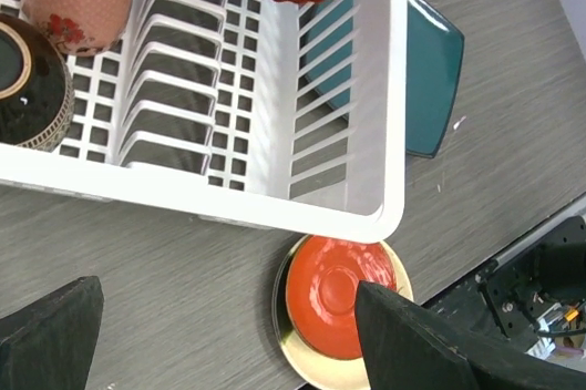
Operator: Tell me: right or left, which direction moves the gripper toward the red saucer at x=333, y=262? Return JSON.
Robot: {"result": "right"}
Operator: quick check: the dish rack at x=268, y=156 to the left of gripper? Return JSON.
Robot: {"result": false}
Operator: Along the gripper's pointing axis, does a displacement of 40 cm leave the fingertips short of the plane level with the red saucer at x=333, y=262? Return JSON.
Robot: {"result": false}
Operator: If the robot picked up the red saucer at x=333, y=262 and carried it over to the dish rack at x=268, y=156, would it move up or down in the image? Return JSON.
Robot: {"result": "up"}
